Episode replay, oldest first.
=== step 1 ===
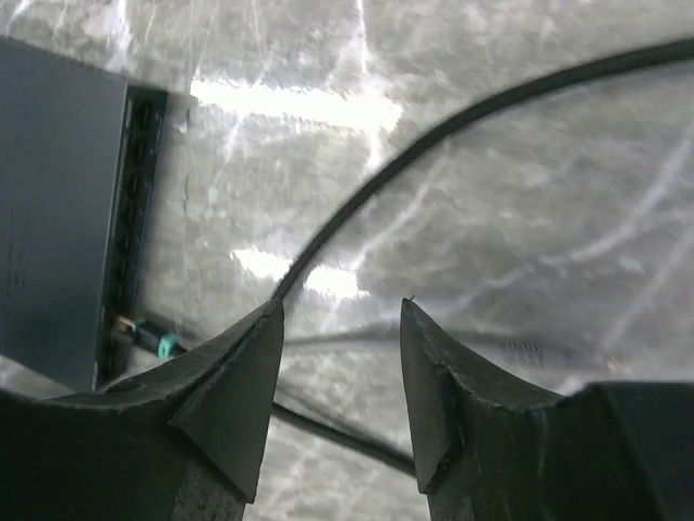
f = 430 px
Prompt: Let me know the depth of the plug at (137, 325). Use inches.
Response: Somewhere near 8.5 inches.

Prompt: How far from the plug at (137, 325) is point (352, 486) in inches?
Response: It's about 5.5 inches.

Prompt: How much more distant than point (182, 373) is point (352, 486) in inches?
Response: Roughly 5.6 inches farther from the camera.

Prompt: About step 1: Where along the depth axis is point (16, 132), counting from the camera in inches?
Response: The depth is 7.6 inches.

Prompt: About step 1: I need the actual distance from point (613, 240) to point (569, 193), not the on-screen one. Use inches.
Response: Around 1.0 inches, point to point.

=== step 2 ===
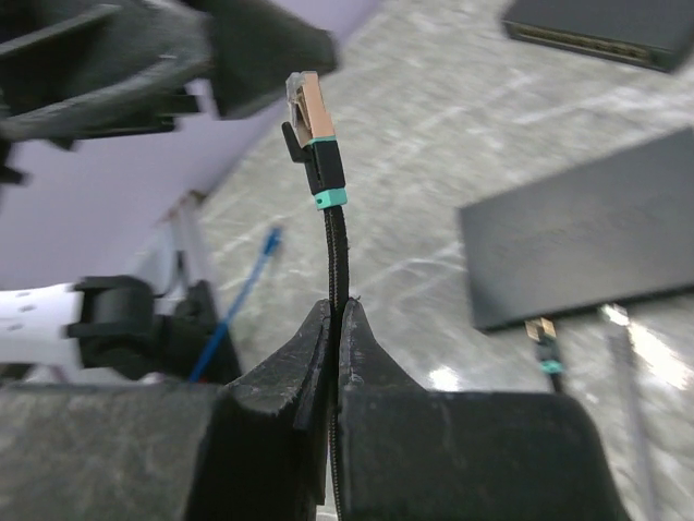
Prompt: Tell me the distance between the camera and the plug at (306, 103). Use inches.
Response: Estimated at 5.3 inches.

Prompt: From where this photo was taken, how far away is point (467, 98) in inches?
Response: It's about 16.2 inches away.

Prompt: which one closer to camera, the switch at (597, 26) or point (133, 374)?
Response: The closer one is the switch at (597, 26).

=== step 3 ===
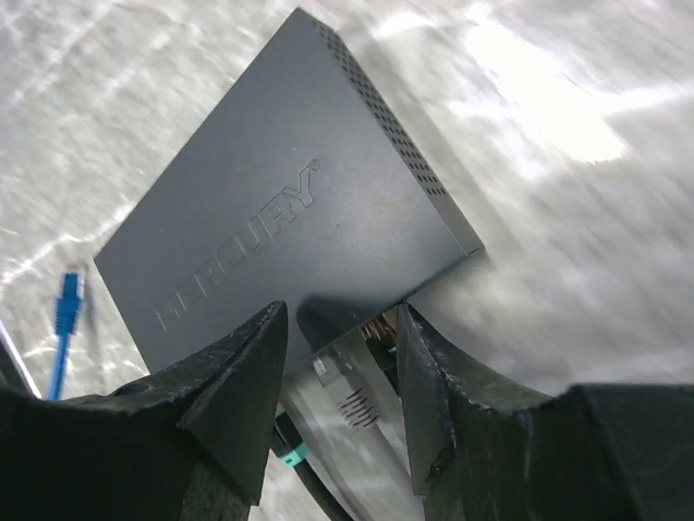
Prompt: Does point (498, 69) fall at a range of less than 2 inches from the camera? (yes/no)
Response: no

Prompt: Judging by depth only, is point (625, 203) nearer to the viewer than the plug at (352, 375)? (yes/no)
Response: yes

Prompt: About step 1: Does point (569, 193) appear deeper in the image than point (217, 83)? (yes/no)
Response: no

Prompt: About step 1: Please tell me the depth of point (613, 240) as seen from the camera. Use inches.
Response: Depth: 6.5 inches.

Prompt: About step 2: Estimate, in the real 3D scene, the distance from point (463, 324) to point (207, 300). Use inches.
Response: approx 13.2 inches

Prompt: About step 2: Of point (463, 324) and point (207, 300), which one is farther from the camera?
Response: Probably point (207, 300).

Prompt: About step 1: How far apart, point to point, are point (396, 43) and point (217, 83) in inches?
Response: The distance is about 3.2 inches.

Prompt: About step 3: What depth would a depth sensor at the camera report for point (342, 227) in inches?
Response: About 5.6 inches from the camera.

